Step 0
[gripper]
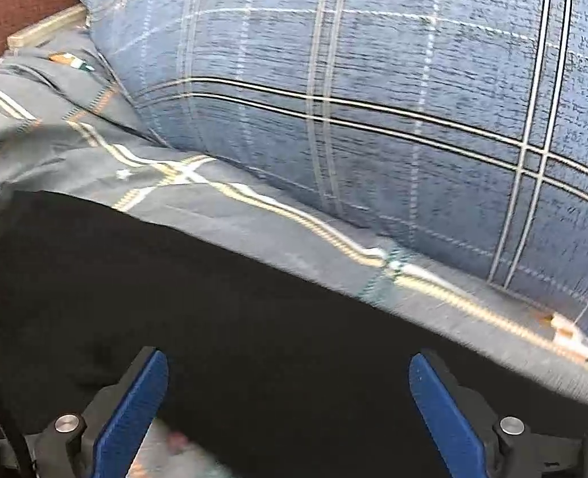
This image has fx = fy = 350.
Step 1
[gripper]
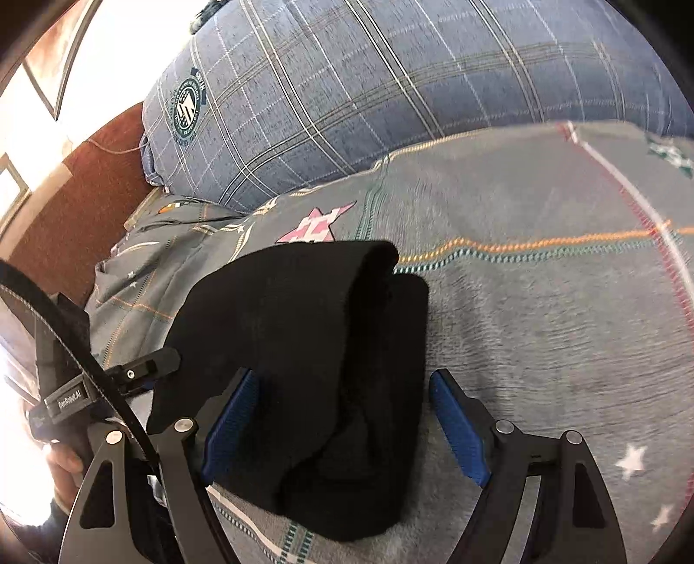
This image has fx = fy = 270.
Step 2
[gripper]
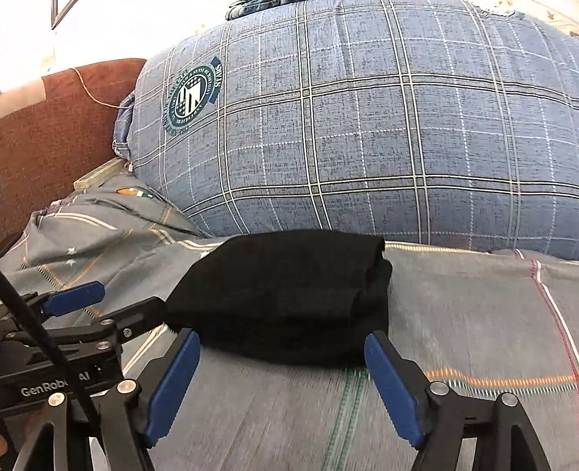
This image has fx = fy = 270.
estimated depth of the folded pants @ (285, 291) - 201 mm
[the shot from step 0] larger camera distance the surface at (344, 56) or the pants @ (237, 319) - the surface at (344, 56)
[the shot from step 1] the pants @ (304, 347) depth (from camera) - 114 mm
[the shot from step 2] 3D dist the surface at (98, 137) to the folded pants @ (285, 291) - 685 mm
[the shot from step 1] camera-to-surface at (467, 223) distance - 164 mm
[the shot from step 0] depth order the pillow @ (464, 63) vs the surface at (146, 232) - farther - the surface at (146, 232)
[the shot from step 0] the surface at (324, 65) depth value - 233 mm
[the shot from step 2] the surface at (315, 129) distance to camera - 376 mm
